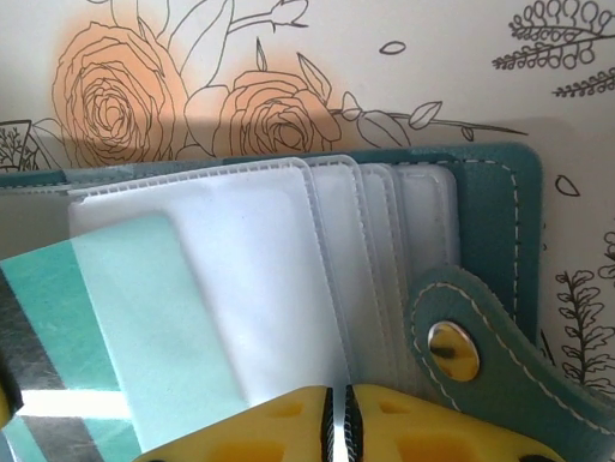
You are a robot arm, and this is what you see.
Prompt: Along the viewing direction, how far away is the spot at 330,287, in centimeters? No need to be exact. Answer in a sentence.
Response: It's 8 centimeters away.

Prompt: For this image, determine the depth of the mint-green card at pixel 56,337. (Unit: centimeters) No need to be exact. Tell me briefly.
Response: Roughly 11 centimeters.

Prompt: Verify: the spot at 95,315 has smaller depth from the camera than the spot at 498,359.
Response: no

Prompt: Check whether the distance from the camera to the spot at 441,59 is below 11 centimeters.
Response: yes

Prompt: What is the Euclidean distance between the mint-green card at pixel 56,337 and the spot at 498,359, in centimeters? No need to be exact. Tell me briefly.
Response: About 9 centimeters.

